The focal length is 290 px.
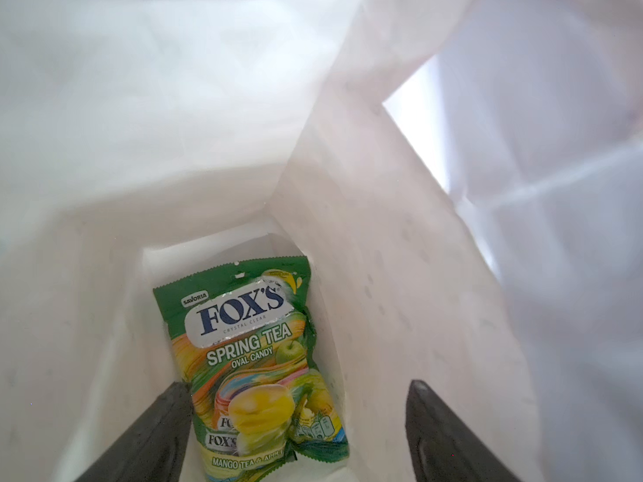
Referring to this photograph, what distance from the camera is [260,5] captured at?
0.061 metres

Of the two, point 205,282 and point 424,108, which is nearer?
point 424,108

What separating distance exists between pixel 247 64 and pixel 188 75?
0.050ft

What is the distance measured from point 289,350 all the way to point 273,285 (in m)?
0.053

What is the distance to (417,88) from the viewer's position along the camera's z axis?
0.241ft

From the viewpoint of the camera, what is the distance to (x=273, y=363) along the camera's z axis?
0.778ft

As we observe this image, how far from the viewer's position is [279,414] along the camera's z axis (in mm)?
228

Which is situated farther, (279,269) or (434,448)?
(279,269)

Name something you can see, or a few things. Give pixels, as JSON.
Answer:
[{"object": "paper bag", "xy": [393, 265]}]

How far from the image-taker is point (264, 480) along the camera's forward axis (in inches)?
9.28

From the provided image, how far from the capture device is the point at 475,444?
71 mm

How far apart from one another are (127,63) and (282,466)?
0.269 metres

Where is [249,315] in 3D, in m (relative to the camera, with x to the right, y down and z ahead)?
(-0.063, 0.060, 0.249)

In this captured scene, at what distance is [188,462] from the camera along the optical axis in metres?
0.219

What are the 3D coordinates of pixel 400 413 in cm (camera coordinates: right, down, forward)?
(4.3, 8.9, 16.9)

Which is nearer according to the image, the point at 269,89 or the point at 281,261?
the point at 269,89

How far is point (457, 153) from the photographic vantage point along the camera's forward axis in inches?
3.01

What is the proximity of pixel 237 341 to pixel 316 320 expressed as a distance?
6.9 cm
